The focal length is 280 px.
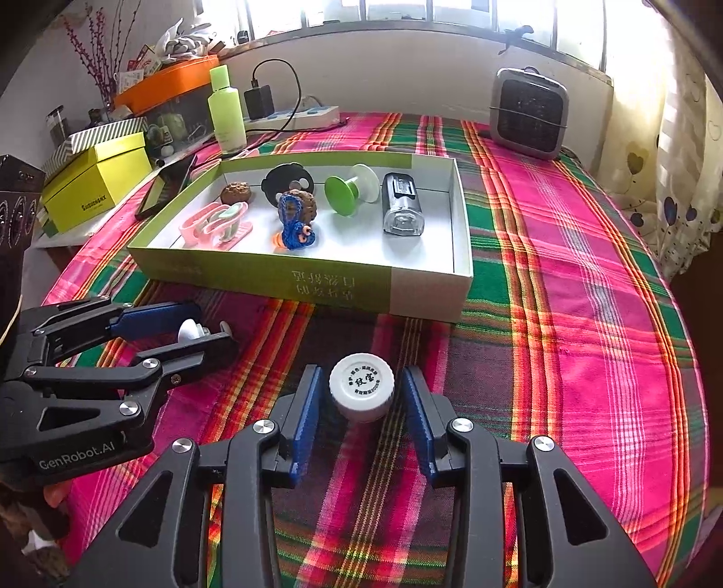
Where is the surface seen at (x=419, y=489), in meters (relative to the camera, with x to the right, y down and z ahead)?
(0.025, 0.077, 0.094)

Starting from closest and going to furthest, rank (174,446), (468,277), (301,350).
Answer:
(174,446) < (468,277) < (301,350)

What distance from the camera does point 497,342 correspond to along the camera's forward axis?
134 millimetres

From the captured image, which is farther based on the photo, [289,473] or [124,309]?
[124,309]

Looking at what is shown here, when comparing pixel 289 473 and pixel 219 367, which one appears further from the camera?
pixel 219 367

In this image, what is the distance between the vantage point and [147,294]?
0.177 meters

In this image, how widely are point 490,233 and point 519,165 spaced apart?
0.192 meters

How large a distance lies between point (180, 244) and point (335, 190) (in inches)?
5.71

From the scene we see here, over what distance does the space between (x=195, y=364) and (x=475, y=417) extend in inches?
4.94

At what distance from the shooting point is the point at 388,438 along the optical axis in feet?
0.361

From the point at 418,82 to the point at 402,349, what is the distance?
0.589 meters

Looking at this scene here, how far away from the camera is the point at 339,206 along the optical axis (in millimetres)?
205

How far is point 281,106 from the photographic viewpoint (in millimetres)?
536

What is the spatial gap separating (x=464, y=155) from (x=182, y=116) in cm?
59.8

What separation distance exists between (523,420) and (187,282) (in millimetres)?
221

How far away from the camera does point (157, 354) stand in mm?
92

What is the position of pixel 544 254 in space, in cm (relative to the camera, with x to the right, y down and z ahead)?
(13.8, -3.7, 17.2)

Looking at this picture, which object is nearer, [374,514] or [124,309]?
[374,514]

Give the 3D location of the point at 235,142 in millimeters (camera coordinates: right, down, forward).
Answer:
(-198, -256, 358)

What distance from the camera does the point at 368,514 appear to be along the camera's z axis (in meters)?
0.089

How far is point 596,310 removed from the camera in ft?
0.457

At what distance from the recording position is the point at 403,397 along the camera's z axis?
0.122 metres

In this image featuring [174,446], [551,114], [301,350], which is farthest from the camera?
[551,114]
